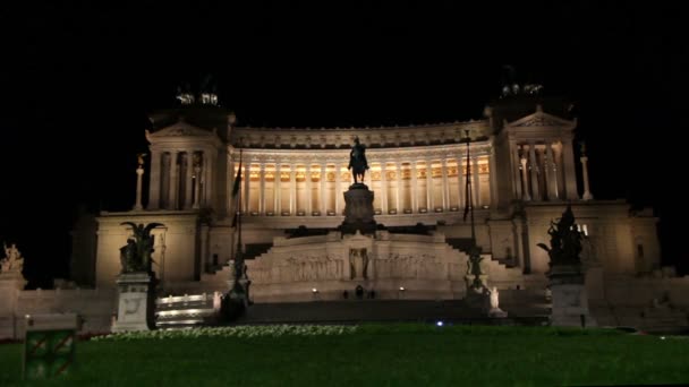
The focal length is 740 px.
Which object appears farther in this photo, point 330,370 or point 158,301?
point 158,301

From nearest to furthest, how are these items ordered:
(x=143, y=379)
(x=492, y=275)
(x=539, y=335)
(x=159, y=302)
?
1. (x=143, y=379)
2. (x=539, y=335)
3. (x=159, y=302)
4. (x=492, y=275)

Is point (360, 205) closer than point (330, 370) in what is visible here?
No

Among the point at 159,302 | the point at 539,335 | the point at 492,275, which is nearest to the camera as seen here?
the point at 539,335

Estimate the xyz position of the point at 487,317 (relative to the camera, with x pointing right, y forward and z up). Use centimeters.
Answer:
(813, 4225, -704)

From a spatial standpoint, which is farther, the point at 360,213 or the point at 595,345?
the point at 360,213

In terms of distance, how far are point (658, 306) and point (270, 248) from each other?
113 ft

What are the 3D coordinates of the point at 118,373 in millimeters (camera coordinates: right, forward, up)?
(-5055, 16656, -4041)

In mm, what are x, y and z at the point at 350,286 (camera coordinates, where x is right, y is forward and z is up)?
(512, 61188, -7679)

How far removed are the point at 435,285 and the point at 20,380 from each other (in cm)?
5168

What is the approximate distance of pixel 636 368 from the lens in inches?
643

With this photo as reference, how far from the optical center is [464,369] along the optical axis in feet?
54.6

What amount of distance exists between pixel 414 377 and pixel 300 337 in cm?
1199

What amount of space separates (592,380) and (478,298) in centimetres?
3517

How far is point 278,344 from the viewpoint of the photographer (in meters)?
24.4

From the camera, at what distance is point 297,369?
1719 centimetres

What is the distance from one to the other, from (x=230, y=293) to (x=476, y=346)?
95.9 feet

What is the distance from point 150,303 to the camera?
3844 cm

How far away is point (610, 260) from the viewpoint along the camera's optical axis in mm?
75375

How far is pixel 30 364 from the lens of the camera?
1511 centimetres

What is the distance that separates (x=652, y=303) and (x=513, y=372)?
139 feet

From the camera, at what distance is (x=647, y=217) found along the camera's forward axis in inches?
3029

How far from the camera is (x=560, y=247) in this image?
39250 mm
